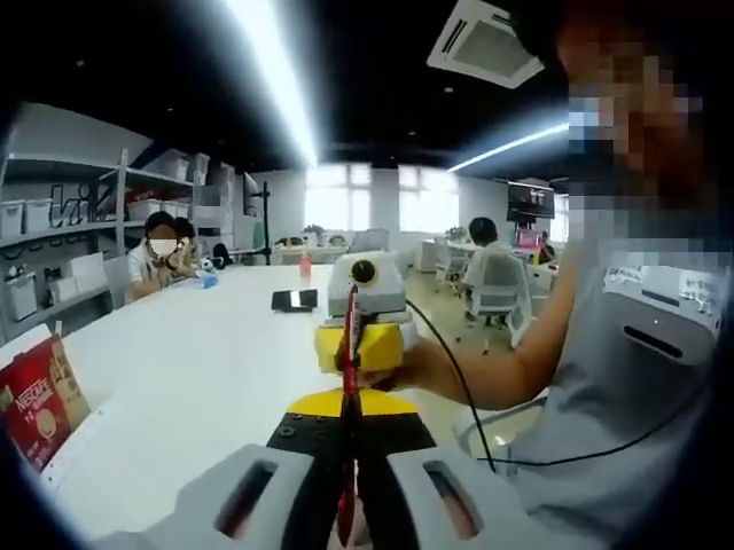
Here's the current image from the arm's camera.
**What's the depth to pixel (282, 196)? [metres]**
About 4.79 metres

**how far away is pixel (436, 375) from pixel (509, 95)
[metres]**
About 3.15 metres

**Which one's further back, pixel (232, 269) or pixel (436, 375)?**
Pixel (232, 269)

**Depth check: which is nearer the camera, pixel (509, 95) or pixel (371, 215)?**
Pixel (509, 95)

